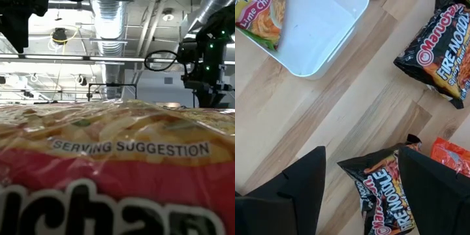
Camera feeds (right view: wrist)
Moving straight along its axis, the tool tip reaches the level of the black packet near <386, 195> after 13.2 centimeters.
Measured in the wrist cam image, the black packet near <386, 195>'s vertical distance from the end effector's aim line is 13.4 centimeters down.
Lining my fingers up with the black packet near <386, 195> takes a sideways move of 4.7 centimeters to the right.
